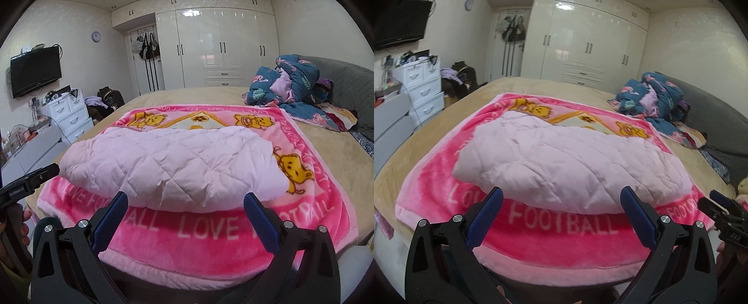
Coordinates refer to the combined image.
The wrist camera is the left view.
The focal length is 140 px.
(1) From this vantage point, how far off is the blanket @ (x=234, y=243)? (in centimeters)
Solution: About 21.7 centimeters.
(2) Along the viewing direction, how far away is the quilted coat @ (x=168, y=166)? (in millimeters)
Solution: About 272 millimeters.
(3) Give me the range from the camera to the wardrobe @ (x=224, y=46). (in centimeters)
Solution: About 206.5 centimeters.
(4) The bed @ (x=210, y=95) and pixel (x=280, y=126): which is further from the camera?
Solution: The bed @ (x=210, y=95).
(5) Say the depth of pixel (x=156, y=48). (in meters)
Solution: About 2.642 meters.
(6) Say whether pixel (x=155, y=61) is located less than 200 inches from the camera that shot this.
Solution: Yes.
